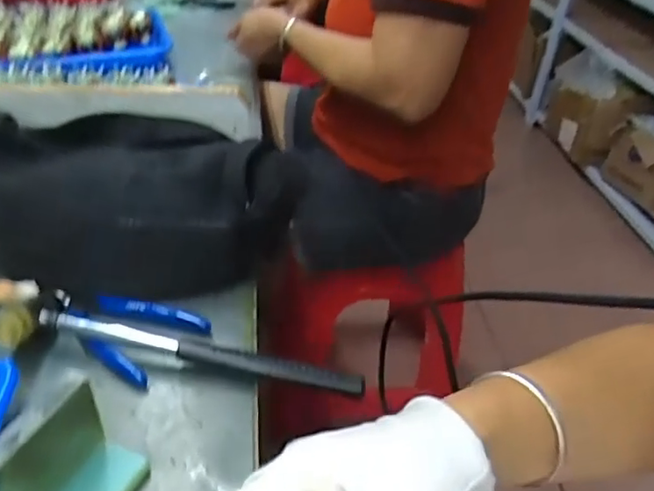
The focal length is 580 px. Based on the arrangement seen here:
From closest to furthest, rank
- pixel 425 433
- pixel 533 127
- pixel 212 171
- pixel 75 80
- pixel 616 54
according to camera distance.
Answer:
pixel 425 433
pixel 212 171
pixel 75 80
pixel 616 54
pixel 533 127

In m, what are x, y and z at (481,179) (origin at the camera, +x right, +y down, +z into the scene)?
(0.229, -0.098, 0.888)

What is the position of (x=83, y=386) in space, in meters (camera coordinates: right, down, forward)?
(-0.130, 0.075, 0.303)

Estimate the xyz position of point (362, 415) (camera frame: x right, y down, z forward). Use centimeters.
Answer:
(6.8, 33.7, 117.0)

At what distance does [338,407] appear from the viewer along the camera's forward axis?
1.133 meters

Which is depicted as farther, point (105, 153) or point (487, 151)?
point (487, 151)

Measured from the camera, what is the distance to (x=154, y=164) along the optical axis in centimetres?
43.9

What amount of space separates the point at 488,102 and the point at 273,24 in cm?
34.8

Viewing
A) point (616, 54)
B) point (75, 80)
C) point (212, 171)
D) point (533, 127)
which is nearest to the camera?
point (212, 171)

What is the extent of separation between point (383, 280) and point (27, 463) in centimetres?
76.0

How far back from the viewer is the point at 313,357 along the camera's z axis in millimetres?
1092

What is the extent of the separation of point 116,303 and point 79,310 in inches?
1.29

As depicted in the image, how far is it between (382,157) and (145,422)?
61.3cm

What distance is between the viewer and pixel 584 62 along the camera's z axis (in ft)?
7.243

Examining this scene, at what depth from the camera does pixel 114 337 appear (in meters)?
0.392

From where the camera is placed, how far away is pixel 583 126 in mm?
2026

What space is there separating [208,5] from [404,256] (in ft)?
2.189

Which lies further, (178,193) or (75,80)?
(75,80)

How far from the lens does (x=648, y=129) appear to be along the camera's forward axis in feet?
6.313

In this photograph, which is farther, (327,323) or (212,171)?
(327,323)

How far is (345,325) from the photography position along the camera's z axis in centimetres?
143.3

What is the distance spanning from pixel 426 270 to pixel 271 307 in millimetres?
270

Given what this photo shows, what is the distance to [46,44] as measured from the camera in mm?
803
